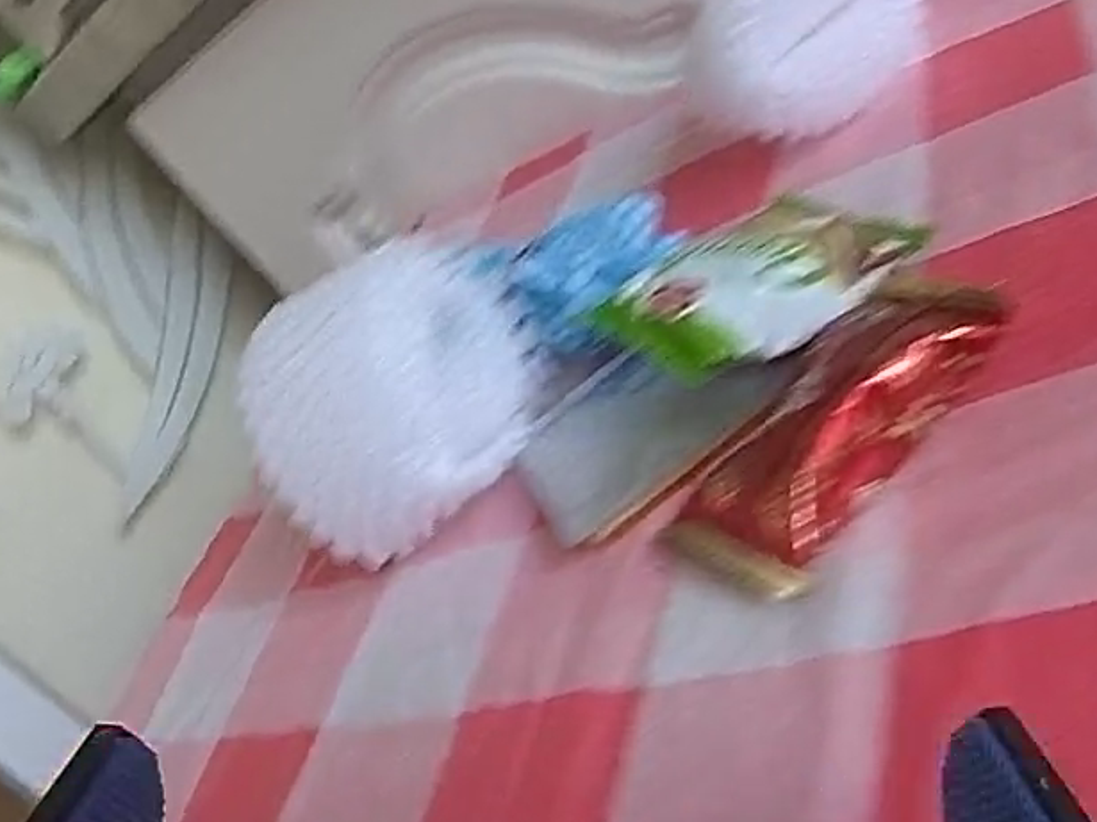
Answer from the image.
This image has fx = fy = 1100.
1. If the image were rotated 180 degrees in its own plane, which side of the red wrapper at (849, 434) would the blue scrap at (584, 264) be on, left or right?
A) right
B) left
A) right
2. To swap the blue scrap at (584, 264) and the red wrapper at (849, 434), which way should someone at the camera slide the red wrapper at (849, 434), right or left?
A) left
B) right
A) left
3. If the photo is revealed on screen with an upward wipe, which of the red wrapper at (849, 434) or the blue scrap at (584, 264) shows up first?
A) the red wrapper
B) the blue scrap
A) the red wrapper
